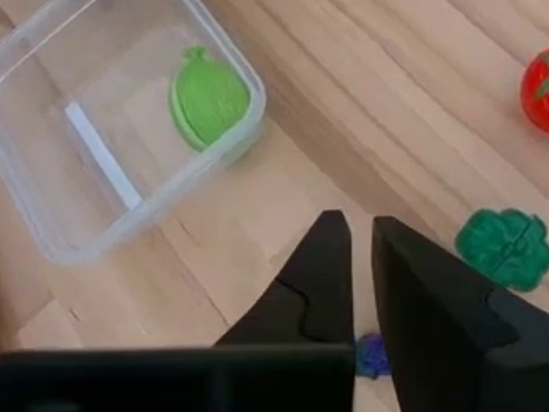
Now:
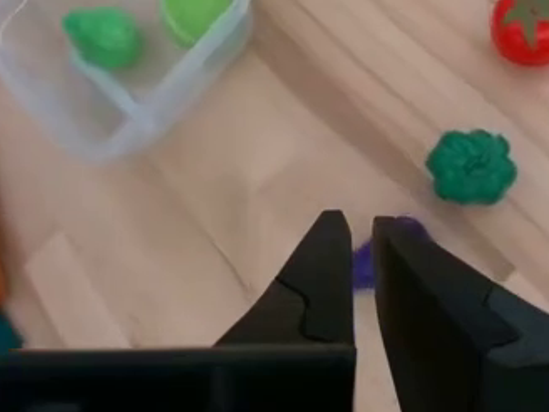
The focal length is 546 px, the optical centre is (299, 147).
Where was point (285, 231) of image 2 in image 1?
hidden
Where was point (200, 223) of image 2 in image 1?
[207, 295]
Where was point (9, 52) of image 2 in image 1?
[2, 107]
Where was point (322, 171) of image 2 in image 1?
hidden
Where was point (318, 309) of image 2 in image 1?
on the gripper
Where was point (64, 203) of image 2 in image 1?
[61, 268]
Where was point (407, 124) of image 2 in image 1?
[430, 193]
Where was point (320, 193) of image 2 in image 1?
hidden
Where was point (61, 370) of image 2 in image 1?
on the gripper
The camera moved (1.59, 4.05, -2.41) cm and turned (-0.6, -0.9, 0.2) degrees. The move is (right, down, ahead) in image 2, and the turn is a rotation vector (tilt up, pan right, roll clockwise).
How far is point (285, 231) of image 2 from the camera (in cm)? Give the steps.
In image 1: hidden, so can't triangulate
Depth ≈ 37.1 cm
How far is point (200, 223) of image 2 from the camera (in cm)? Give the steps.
In image 1: (207, 295)
Lens distortion: small
Corrected for the turn = (207, 295) rotated by (0.6, 0.9, -0.2) degrees = (217, 289)
Parallax in y = 289 - 223 = 66 px
Pixels from centre = 289 - 147 = 142 px
Depth = (focal length · move down - pixels from centre · move ahead) / parallax = (546 · 4.05 - 142 · (-2.41)) / 66 = (2211.3 - (-342.22)) / 66 = 2553.52 / 66 = 38.7 cm
